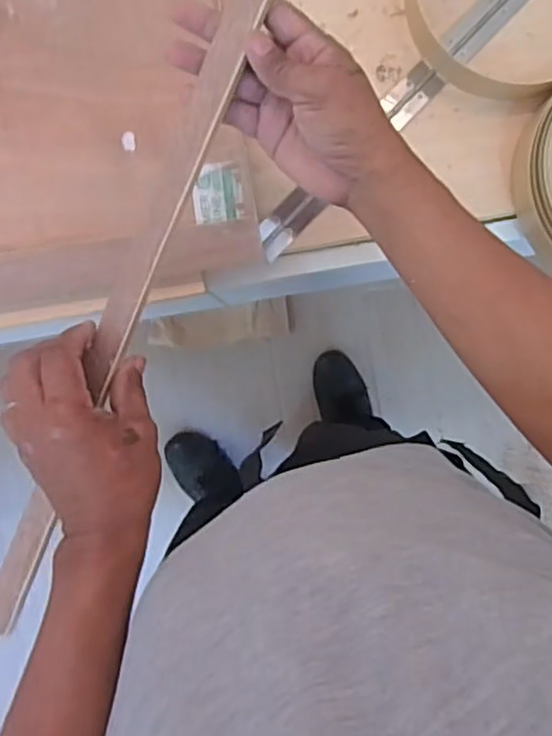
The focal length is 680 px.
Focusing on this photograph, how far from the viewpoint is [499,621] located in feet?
0.816

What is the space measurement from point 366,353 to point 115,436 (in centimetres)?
104.1

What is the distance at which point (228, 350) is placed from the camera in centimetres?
139.8

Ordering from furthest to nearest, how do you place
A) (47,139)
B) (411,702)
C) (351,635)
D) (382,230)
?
(47,139)
(382,230)
(351,635)
(411,702)

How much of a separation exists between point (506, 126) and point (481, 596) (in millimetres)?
493

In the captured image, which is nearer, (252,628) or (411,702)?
(411,702)

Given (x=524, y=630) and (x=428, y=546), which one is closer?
(x=524, y=630)

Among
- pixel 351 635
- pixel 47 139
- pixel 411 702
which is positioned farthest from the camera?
pixel 47 139

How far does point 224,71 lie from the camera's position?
433 mm

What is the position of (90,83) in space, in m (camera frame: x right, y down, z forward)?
(-0.157, -0.247, 0.599)

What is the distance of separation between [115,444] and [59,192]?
263 mm

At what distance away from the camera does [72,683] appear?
1.361 ft

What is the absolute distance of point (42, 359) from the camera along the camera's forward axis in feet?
1.471

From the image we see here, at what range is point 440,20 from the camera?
0.609 meters

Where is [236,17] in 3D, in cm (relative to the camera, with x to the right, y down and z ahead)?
(-2.3, -22.0, 41.9)

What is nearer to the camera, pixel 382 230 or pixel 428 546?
pixel 428 546

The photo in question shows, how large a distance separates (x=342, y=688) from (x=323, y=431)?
2.329 feet

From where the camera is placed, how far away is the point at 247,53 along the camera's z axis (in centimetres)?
41.9

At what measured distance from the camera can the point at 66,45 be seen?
23.55 inches

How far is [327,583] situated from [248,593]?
0.136 ft

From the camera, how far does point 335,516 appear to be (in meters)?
0.358

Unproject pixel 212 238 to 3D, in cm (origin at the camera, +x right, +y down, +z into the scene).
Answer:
(-5.2, -11.1, 58.6)

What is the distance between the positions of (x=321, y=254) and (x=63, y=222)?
0.225m
